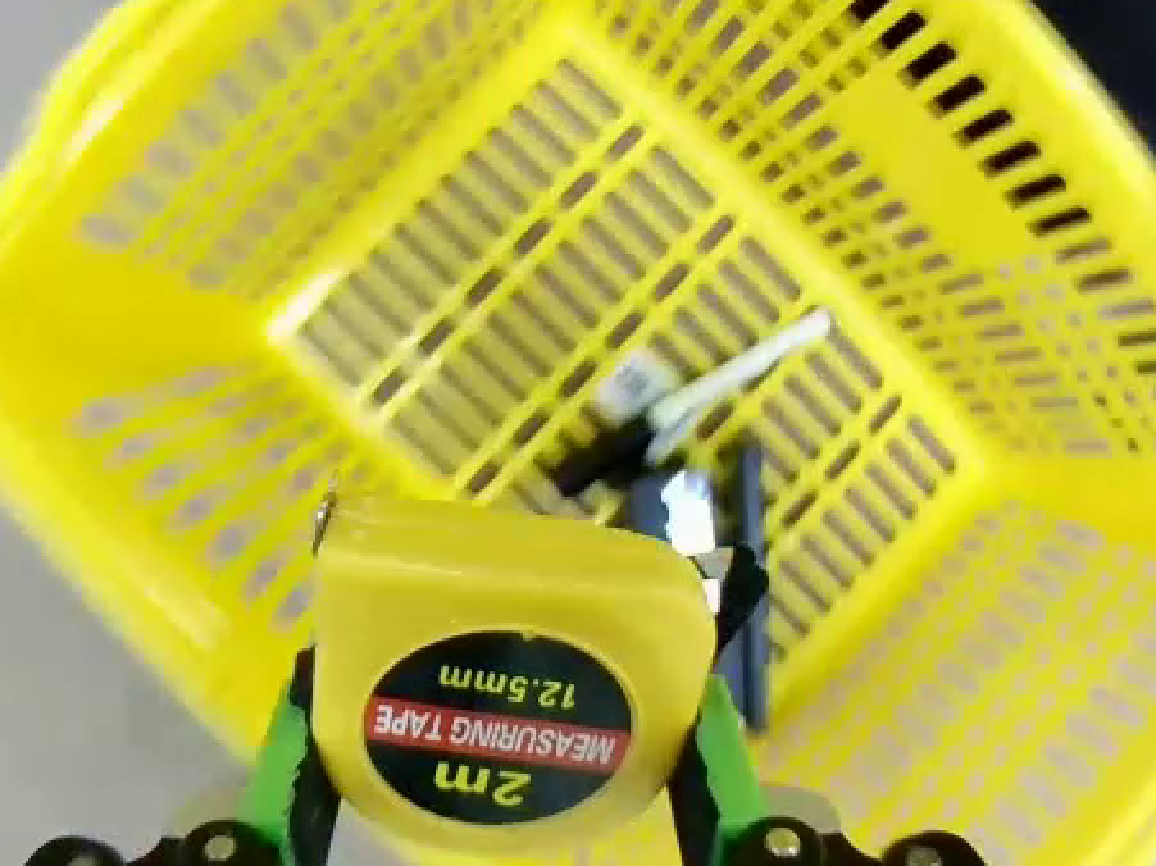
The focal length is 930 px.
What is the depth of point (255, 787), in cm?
11.1
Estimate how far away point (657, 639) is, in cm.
11.6
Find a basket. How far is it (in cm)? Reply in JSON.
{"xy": [506, 98], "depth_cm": 36.7}
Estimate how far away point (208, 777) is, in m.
0.40
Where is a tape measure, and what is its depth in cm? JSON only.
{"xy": [511, 662], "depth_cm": 11.5}
